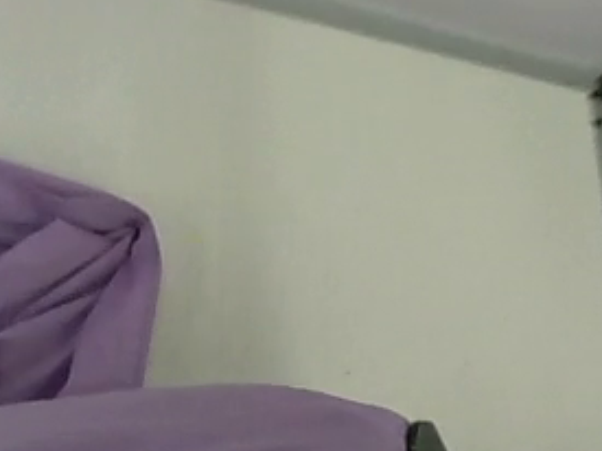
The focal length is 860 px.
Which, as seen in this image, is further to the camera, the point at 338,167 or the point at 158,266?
the point at 338,167

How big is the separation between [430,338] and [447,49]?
262 mm

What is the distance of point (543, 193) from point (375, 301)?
0.206 m

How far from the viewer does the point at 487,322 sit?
654 mm

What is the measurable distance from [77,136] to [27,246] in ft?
0.330

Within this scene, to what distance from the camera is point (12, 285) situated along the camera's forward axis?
0.477 metres

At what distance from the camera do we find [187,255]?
566 mm

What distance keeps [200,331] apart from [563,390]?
12.00 inches

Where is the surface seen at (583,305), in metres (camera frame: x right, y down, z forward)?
(0.240, 0.067, 0.705)

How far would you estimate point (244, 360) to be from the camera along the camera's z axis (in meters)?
0.558

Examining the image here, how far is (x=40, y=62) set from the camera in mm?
570

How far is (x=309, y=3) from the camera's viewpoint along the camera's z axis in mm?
690

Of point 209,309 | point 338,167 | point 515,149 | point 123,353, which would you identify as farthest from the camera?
point 515,149

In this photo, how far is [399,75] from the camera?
2.284 feet

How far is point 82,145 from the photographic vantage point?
1.845 ft

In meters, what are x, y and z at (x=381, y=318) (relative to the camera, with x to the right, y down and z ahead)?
(0.059, 0.067, 0.613)

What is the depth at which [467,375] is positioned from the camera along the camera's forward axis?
62.9cm

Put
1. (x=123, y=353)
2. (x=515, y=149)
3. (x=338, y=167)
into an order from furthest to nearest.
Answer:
1. (x=515, y=149)
2. (x=338, y=167)
3. (x=123, y=353)

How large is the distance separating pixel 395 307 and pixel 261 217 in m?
0.116

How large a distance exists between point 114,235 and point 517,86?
15.92 inches

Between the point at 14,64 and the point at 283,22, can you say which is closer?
the point at 14,64

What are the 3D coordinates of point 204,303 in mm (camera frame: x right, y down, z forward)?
(-61, 51, 560)

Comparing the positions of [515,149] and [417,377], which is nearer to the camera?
[417,377]
